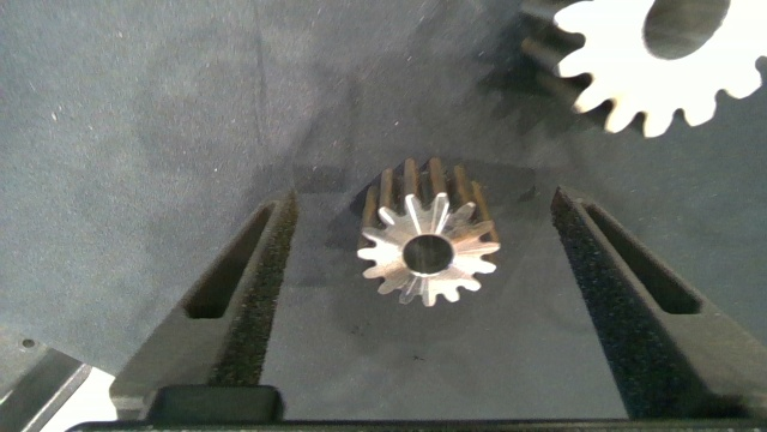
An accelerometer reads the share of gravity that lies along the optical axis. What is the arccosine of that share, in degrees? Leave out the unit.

32

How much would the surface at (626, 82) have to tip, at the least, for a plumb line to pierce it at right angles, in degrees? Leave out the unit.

6

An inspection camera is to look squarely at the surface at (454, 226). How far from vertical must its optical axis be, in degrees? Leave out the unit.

4

